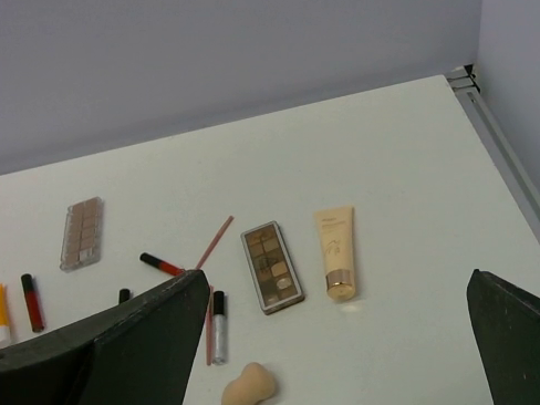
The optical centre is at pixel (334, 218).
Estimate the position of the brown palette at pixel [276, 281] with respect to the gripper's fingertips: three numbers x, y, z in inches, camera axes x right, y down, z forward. (-2.8, 2.2, 15.0)
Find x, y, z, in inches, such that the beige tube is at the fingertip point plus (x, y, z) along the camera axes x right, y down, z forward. (0.0, -0.6, 16.3)
